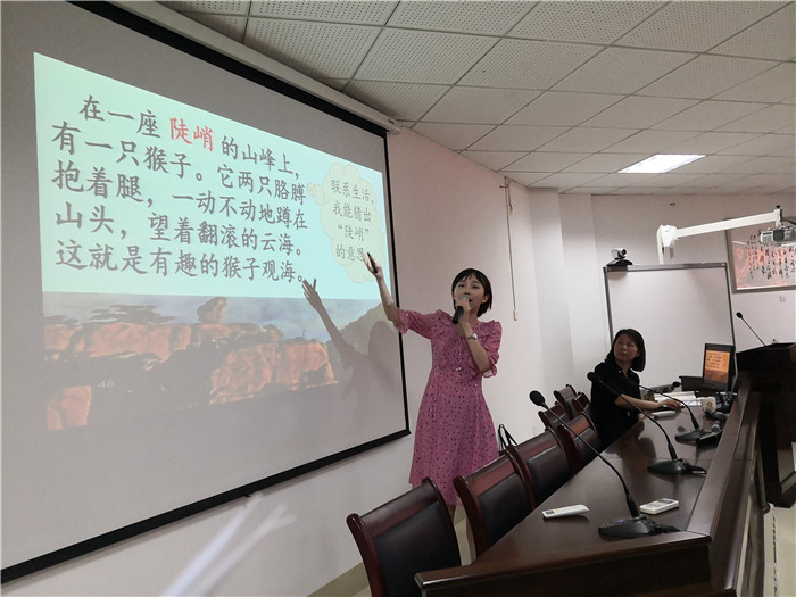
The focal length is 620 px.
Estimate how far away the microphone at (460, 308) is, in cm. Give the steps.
Edges: (464, 295), (455, 325)
Physical span across the line of sight ≈ 13.9 cm
Span in pixels = √((464 - 455)² + (325 - 295)²) = 31 px
Depth = focal length · physical span / span in pixels = 620 · 13.9 / 31 = 278.0 cm
